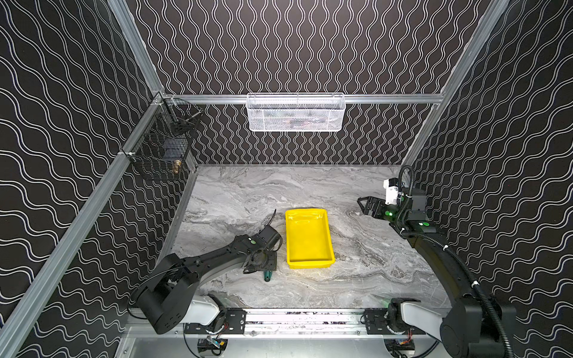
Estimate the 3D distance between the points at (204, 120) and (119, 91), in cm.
37.4
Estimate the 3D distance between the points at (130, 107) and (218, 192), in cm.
49.7
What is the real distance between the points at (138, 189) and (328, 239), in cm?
73.8
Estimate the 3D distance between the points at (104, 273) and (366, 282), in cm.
87.3
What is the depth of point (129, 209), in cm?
77.0
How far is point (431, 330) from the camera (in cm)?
52.9
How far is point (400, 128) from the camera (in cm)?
107.3
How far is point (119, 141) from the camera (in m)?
0.73
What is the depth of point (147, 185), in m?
0.87
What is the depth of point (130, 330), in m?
0.74
